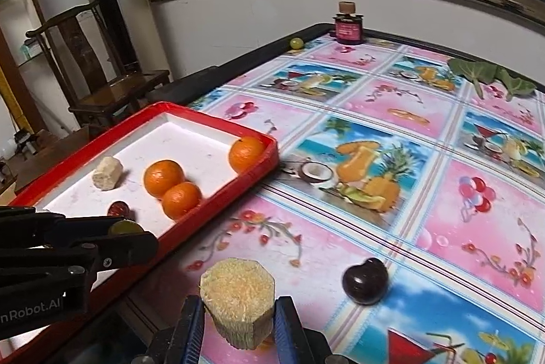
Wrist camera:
Is the pale sugarcane chunk less than 1.8 in in width? Answer in JSON.
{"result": true}

I need the pale sugarcane chunk at the dark plum. Do I move it left or right in the picture? Answer in JSON.
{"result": "right"}

quick depth q: does the dark plum need to go farther from the cam or closer to the cam to get to the pale sugarcane chunk? Answer in JSON.
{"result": "closer"}

